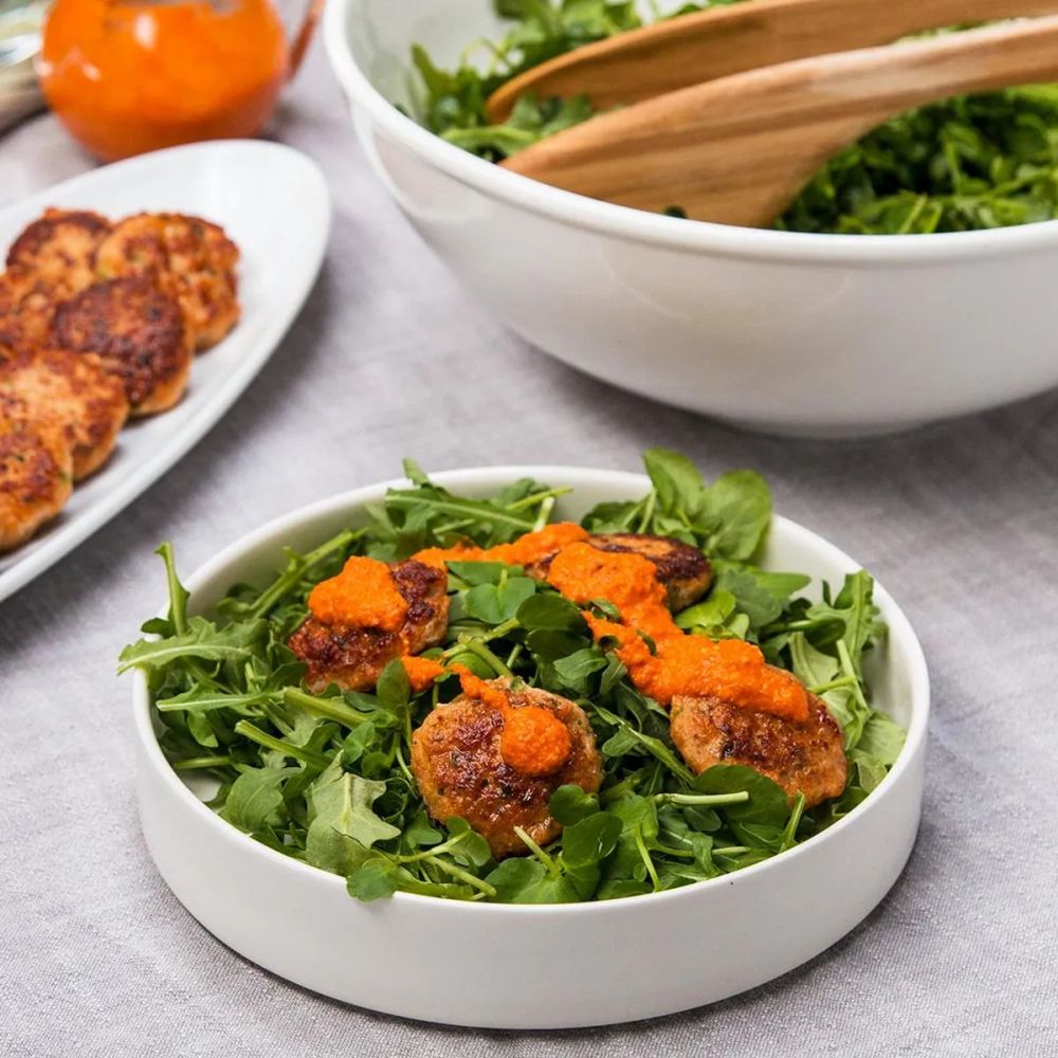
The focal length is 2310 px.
Let me know the depth of the browned shrimp cake crust at (488, 776).
A: 61.2 cm
B: 38.0 cm
C: 23.6 cm
A
Need depth of the white shallow bowl at (540, 936) from the camera.
A: 198.4 cm
B: 58.6 cm
C: 107.9 cm
B
What does the browned shrimp cake crust at (488, 776) measure across?
A: 3.1 cm
B: 5.0 cm
B
